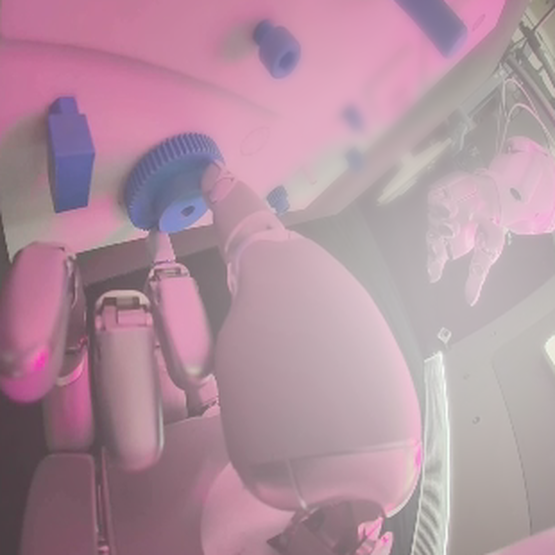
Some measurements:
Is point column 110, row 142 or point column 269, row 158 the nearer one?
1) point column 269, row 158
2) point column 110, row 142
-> 2
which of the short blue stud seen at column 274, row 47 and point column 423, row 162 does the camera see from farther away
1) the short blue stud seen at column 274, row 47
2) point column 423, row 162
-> 2
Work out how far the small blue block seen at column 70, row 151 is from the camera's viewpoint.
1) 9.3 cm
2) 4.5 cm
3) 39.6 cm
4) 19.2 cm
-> 2
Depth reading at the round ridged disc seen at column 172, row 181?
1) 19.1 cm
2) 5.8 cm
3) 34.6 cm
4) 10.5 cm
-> 4
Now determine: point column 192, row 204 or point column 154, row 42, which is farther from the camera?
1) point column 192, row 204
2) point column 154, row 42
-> 1
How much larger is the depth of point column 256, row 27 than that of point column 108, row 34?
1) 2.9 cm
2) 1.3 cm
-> 1
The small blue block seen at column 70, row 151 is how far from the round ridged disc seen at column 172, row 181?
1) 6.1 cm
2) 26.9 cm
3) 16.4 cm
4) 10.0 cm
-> 1
